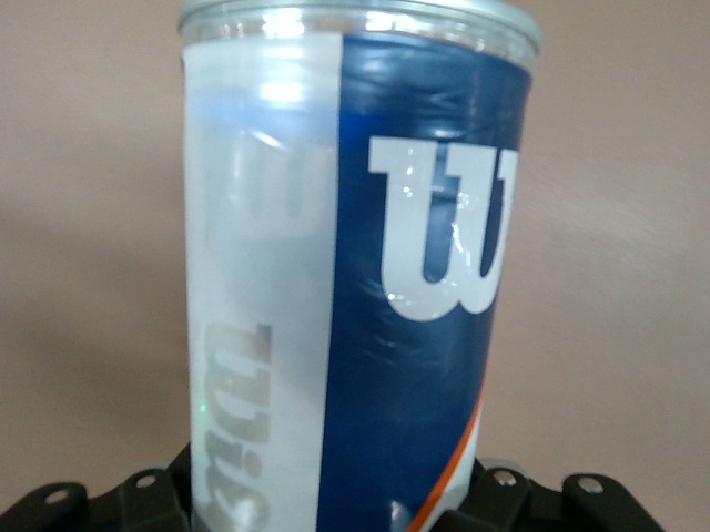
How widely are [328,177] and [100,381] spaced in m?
0.450

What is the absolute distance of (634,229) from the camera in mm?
342

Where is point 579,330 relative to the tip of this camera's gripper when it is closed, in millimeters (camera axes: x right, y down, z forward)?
(198, -7, 196)

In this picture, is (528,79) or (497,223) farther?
(528,79)

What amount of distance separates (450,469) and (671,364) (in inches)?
14.00

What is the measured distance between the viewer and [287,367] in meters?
0.084

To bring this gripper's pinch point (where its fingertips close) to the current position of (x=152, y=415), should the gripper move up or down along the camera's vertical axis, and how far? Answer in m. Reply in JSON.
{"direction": "down", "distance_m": 0.087}

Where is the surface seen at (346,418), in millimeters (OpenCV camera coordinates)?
(-2, 30, 85)

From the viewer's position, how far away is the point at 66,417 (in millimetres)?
437

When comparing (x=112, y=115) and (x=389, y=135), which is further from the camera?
(x=112, y=115)

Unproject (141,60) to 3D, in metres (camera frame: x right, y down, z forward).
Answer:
(-0.190, -0.182, 0.373)

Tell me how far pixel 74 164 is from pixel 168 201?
0.097m

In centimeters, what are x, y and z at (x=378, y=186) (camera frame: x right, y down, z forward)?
(0.4, -1.5, 7.7)

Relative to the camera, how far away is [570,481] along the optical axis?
10.2cm

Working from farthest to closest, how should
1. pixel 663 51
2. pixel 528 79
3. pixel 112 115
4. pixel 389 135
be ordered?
1. pixel 112 115
2. pixel 663 51
3. pixel 528 79
4. pixel 389 135

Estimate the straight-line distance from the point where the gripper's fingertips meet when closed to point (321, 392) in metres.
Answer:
0.087

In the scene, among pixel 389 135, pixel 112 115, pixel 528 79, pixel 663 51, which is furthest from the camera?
pixel 112 115

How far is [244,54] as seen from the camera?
3.01 inches

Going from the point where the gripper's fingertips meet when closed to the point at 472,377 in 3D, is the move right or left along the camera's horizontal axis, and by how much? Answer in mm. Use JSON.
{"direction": "right", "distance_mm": 36}

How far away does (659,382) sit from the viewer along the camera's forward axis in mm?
357

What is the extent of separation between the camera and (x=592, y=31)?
324 millimetres

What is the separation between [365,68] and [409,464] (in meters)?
0.077

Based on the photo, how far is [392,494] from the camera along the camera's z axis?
88mm

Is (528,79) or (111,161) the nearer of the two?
(528,79)

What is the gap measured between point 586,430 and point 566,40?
323mm

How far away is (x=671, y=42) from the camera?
1.046 feet

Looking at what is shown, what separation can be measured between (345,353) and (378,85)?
0.049 metres
